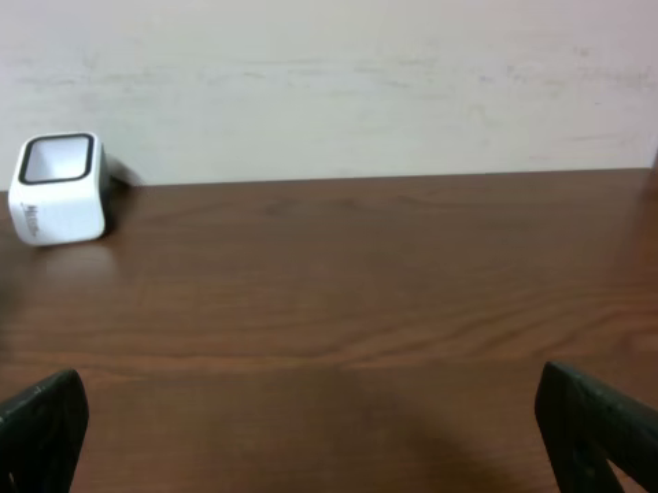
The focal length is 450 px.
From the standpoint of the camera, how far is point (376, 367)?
317mm

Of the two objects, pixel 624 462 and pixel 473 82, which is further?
pixel 473 82

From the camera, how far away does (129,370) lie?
1.015 ft

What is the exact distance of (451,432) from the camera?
0.896 feet

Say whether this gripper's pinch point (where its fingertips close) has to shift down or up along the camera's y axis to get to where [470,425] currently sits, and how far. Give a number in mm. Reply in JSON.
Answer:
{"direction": "down", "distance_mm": 75}

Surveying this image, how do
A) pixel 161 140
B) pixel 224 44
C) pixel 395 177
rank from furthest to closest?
pixel 395 177
pixel 161 140
pixel 224 44

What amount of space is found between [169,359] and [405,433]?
172 mm

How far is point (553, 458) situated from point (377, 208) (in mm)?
450

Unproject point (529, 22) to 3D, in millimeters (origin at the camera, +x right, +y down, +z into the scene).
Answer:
(242, -271, 545)

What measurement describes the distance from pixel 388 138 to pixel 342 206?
12.8 centimetres

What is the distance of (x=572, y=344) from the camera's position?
34.1 centimetres

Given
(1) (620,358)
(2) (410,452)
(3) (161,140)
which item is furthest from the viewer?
(3) (161,140)

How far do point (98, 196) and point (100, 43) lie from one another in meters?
0.20

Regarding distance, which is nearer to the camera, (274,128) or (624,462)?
(624,462)

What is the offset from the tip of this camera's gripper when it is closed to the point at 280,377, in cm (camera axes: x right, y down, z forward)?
(-2.9, 5.6, 21.3)

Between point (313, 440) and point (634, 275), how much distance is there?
1.123ft

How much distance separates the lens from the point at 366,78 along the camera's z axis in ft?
1.82

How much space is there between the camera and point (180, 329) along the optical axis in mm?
347

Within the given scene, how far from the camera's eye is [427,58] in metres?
0.55

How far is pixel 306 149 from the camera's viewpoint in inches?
23.37

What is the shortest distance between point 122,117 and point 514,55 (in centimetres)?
49.8

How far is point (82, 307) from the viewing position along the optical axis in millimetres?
369

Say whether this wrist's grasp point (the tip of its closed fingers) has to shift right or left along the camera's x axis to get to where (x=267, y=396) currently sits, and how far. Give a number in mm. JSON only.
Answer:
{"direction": "left", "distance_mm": 36}

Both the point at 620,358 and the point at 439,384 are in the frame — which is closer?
the point at 439,384

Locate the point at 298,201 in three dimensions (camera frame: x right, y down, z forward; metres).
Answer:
(-0.039, -0.055, 0.548)

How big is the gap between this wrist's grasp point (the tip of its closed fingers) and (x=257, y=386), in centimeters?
21.8

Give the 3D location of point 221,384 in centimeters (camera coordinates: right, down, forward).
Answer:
(-7.4, 9.4, 30.1)
